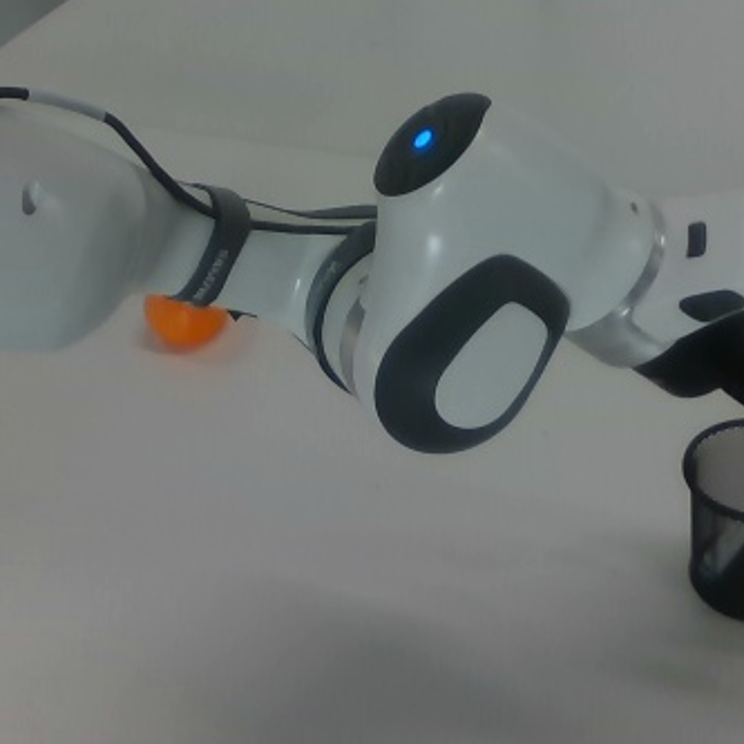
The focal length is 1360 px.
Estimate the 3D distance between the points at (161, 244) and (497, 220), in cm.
17.4
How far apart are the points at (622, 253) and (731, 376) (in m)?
0.116
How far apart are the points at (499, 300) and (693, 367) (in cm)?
15.1
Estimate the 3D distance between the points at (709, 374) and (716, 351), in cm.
1.5
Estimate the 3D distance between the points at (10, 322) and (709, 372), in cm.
38.7
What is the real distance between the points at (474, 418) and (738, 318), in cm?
17.5
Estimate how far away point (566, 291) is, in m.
0.693
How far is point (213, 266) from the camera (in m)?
0.730
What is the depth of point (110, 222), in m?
0.589
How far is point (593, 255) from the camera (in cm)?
69.1
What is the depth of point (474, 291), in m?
0.664
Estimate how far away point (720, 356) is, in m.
0.747
